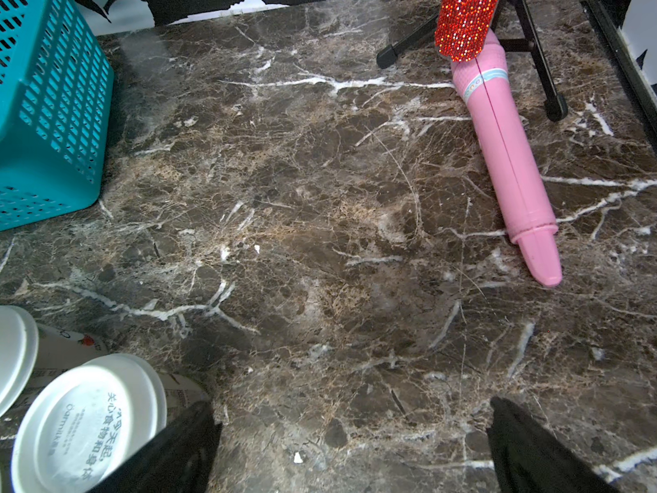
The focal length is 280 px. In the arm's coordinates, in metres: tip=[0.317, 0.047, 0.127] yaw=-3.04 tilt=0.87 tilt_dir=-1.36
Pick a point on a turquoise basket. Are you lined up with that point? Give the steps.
Turquoise basket: at (34, 65)
Where the gripper would land, going straight down: (370, 393)
Error right in the image ≈ -0.262 m
Error up in the image ≈ 0.224 m
Image right, in the arm's axes = (cos(yaw), sin(yaw)) = (cos(-3.04), sin(-3.04)) = (-0.995, -0.101)
Image up, in the arm's axes = (-sin(yaw), cos(yaw)) = (0.101, -0.995)
Move = error right × image right + error up × image up = -0.262 × (-0.995, -0.101) + 0.224 × (0.101, -0.995) = (0.283, -0.196) m
New position = tip + move = (0.317, 0.047) + (0.283, -0.196) = (0.600, -0.149) m
Length of the move = √(0.283² + (-0.196)²) = 0.344 m
Lined up (within 0.02 m)? 0.344 ≥ 0.02, so no
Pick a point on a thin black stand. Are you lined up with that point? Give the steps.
Thin black stand: at (551, 110)
Where the gripper would land, going straight down: (370, 393)
Error right in the image ≈ 0.176 m
Error up in the image ≈ 0.227 m
Image right, in the arm's axes = (cos(yaw), sin(yaw)) = (cos(-3.04), sin(-3.04)) = (-0.995, -0.101)
Image up, in the arm's axes = (-sin(yaw), cos(yaw)) = (0.101, -0.995)
Move = error right × image right + error up × image up = 0.176 × (-0.995, -0.101) + 0.227 × (0.101, -0.995) = (-0.152, -0.244) m
New position = tip + move = (0.317, 0.047) + (-0.152, -0.244) = (0.165, -0.197) m
Length of the move = √((-0.152)² + (-0.244)²) = 0.287 m
Lined up (within 0.02 m)? 0.287 ≥ 0.02, so no
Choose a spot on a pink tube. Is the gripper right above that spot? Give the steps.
Pink tube: at (480, 76)
Where the gripper would land, going straight down: (370, 393)
Error right in the image ≈ 0.105 m
Error up in the image ≈ 0.241 m
Image right, in the arm's axes = (cos(yaw), sin(yaw)) = (cos(-3.04), sin(-3.04)) = (-0.995, -0.101)
Image up, in the arm's axes = (-sin(yaw), cos(yaw)) = (0.101, -0.995)
Move = error right × image right + error up × image up = 0.105 × (-0.995, -0.101) + 0.241 × (0.101, -0.995) = (-0.080, -0.250) m
New position = tip + move = (0.317, 0.047) + (-0.080, -0.250) = (0.237, -0.203) m
Length of the move = √((-0.080)² + (-0.250)²) = 0.262 m
Lined up (within 0.02 m)? 0.262 ≥ 0.02, so no
